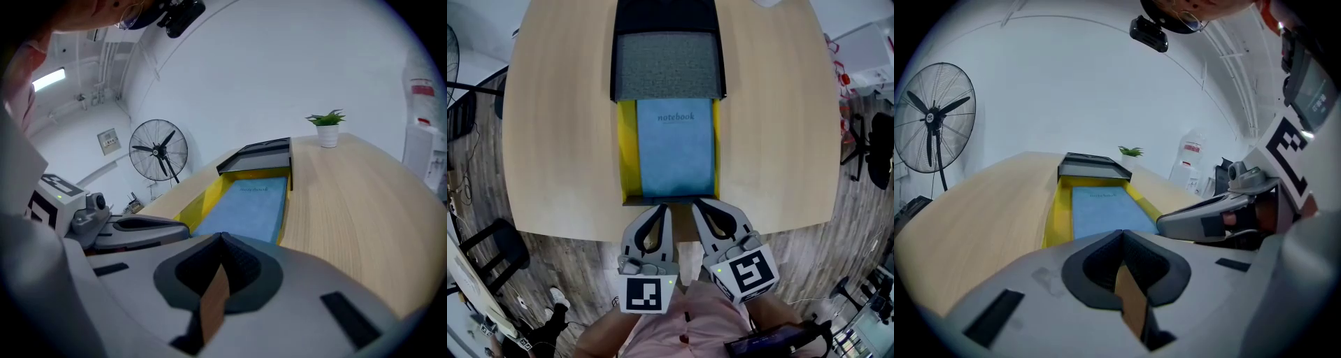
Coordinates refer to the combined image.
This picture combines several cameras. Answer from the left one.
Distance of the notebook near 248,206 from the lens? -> Roughly 18.6 centimeters
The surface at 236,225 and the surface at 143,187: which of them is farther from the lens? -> The surface at 143,187
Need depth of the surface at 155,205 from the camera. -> Roughly 41.6 centimeters
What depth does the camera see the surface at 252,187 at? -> Roughly 23.8 centimeters
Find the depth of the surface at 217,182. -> Roughly 30.1 centimeters
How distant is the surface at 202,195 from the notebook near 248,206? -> Roughly 11.8 centimeters
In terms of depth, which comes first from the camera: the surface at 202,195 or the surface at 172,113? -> The surface at 202,195
